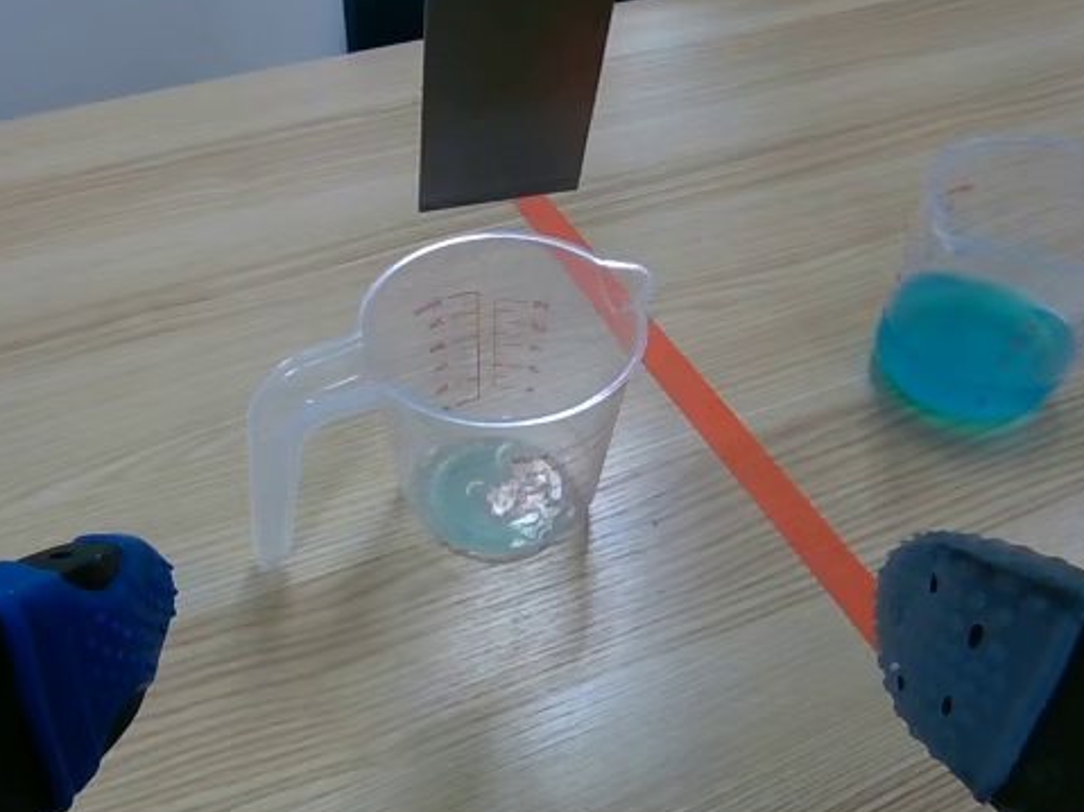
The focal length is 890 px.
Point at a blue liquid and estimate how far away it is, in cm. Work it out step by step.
Pixel: (978, 353)
Opposite edges: (953, 418), (993, 283)
Apparent size = sqrt((993 - 953)**2 + (418 - 283)**2) = 141 px
True size ~ 5.9 cm
Distance = focal length * true size / apparent size = 890 * 5.9 / 141 = 37.2 cm
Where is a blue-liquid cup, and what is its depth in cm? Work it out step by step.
Pixel: (1044, 236)
Opposite edges: (983, 422), (1075, 142)
Apparent size = sqrt((1075 - 983)**2 + (422 - 142)**2) = 295 px
True size ~ 11.5 cm
Distance = focal length * true size / apparent size = 890 * 11.5 / 295 = 34.7 cm
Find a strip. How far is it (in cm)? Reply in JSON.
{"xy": [707, 410], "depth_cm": 39.1}
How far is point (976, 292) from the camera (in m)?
0.339
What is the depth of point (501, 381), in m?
0.361
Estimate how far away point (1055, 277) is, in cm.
32.3
